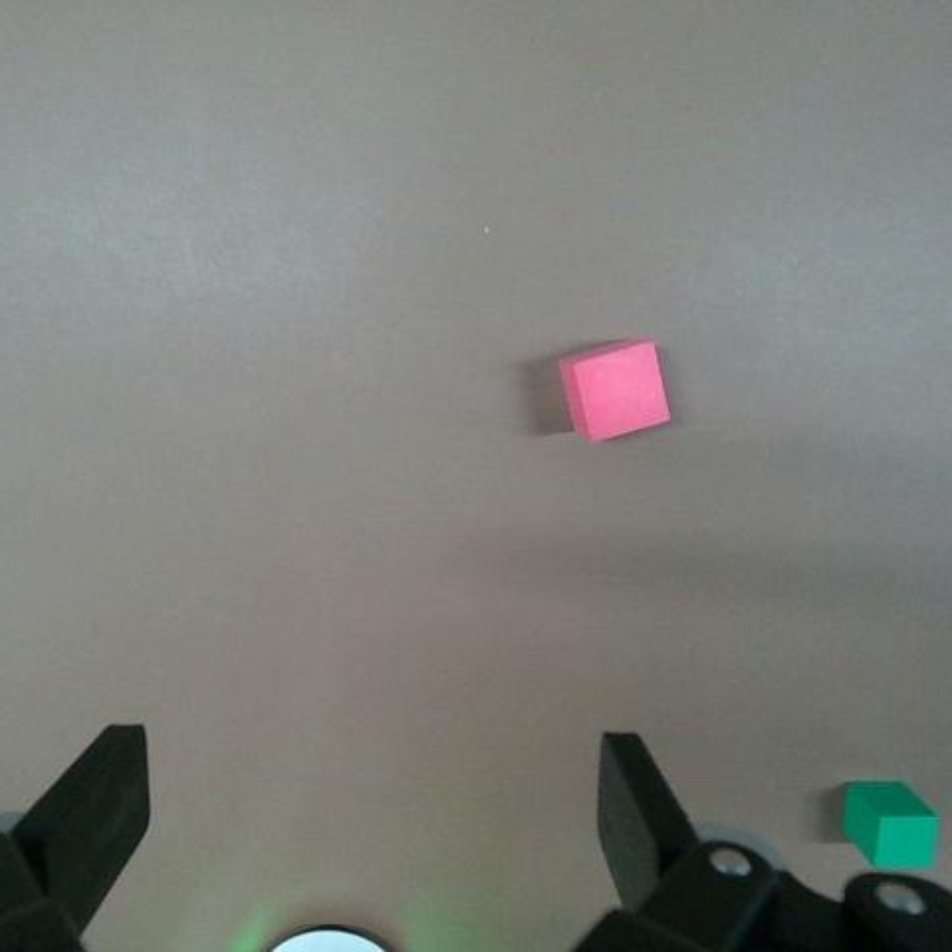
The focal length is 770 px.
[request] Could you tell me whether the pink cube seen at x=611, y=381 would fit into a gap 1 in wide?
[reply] No
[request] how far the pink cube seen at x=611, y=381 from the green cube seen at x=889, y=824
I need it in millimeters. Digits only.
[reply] 443
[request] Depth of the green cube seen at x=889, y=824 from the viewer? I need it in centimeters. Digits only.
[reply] 63.2
